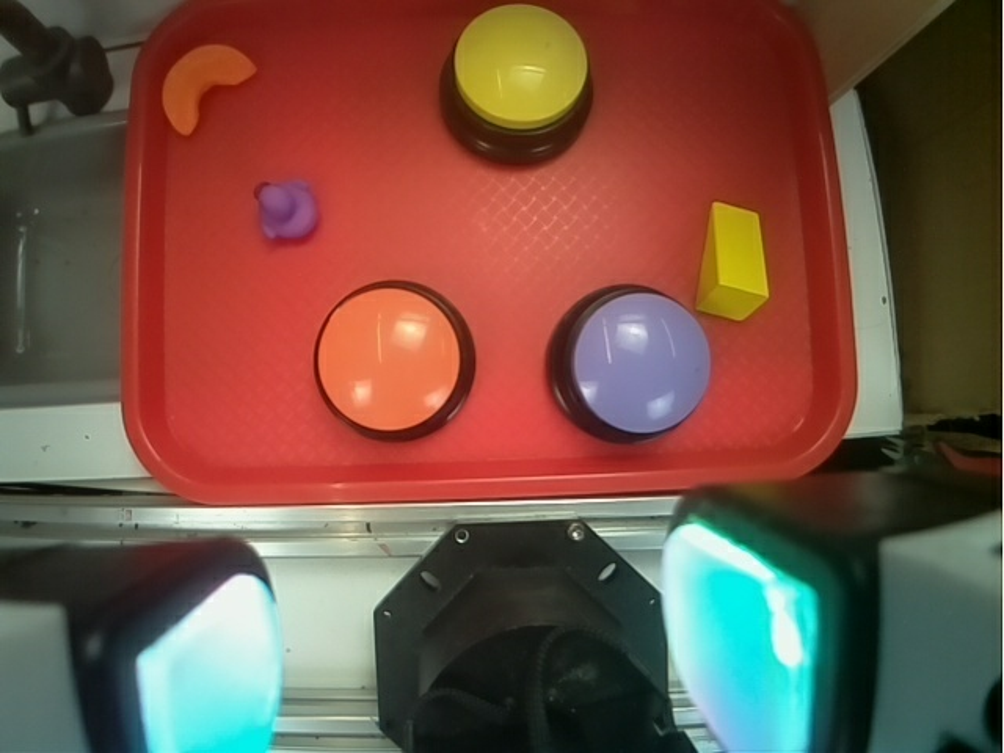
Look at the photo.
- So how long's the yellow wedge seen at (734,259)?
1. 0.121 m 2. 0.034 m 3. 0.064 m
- 3
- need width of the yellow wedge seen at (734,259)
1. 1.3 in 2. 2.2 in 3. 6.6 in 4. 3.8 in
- 1
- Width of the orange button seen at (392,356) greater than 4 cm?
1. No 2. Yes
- 2
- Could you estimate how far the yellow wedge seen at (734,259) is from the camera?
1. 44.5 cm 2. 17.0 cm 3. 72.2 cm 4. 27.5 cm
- 4
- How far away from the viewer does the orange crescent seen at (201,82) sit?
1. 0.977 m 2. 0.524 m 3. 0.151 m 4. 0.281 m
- 4
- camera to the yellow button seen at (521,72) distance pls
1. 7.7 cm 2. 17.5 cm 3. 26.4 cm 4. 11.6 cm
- 3
